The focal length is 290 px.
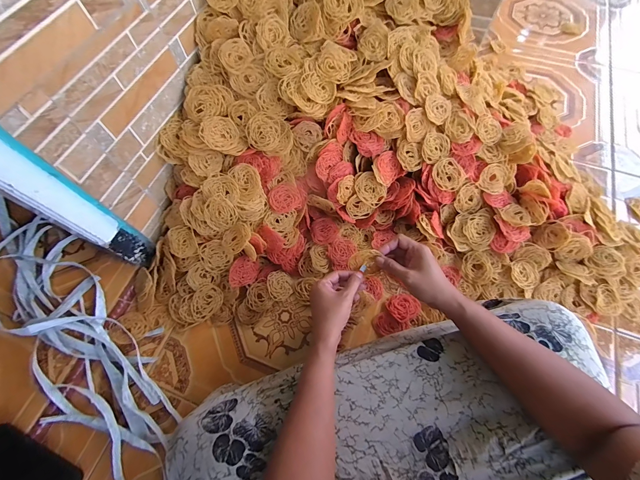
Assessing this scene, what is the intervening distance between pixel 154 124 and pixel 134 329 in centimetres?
38.5

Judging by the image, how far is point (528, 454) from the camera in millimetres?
360

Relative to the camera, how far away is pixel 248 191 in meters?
0.53

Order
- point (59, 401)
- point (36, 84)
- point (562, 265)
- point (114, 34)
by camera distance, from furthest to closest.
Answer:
1. point (562, 265)
2. point (59, 401)
3. point (114, 34)
4. point (36, 84)

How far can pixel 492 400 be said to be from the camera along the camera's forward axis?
400 mm

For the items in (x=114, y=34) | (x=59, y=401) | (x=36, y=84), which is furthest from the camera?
(x=59, y=401)

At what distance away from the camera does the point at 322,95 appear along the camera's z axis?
50.4 centimetres

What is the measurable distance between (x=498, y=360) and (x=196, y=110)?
61.7 cm

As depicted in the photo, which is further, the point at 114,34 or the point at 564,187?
the point at 564,187

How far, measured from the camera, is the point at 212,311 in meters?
0.58

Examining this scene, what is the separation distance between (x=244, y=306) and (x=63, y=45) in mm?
457

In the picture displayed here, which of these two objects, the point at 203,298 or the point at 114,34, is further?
the point at 203,298

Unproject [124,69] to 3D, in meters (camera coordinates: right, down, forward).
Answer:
(-0.285, -0.249, 0.425)

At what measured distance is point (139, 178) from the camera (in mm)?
518

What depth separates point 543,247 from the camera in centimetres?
58.3

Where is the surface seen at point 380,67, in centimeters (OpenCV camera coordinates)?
(10.8, -31.0, 52.2)

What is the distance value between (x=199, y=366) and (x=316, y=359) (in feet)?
0.93

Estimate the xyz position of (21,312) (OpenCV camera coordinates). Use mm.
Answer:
(-577, 140, 561)

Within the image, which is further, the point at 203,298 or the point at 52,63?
the point at 203,298

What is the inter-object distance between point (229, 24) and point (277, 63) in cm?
10.7

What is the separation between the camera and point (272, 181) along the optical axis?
0.56 m

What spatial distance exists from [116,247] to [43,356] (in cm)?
24.1

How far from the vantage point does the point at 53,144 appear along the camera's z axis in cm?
37.2
